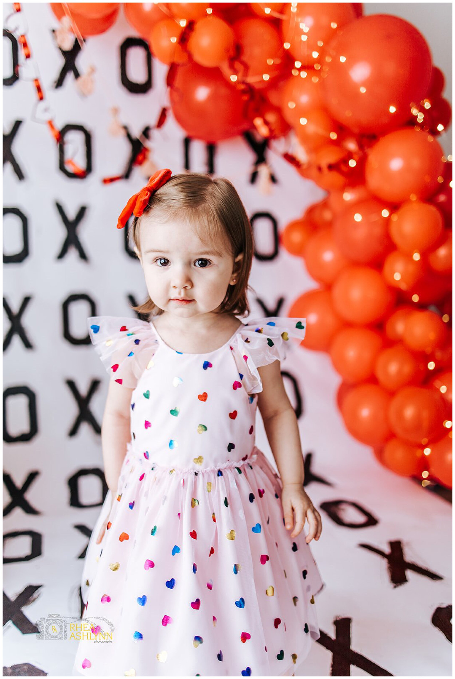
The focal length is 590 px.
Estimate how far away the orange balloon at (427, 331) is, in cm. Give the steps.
Opposite edges: (403, 332), (446, 332)
Physical size ~ 11.3 cm
Apparent size = 446 - 403 = 43 px
Distance from the camera = focal length * physical size / apparent size = 590 * 11.3 / 43 = 155.0 cm
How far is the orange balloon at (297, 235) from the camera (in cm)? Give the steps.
Opposite edges: (306, 219), (288, 253)
Physical size ~ 11.5 cm
Apparent size = sqrt((306 - 288)**2 + (253 - 219)**2) = 38 px
Distance from the camera = focal length * physical size / apparent size = 590 * 11.5 / 38 = 178.6 cm
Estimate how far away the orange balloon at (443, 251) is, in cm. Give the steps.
Opposite edges: (449, 229), (449, 275)
Physical size ~ 11.5 cm
Apparent size = 275 - 229 = 46 px
Distance from the camera = focal length * physical size / apparent size = 590 * 11.5 / 46 = 147.5 cm
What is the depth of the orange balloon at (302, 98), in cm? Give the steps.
Opposite edges: (293, 75), (293, 127)
Physical size ~ 13.2 cm
Apparent size = 127 - 75 = 52 px
Distance from the camera = focal length * physical size / apparent size = 590 * 13.2 / 52 = 149.8 cm
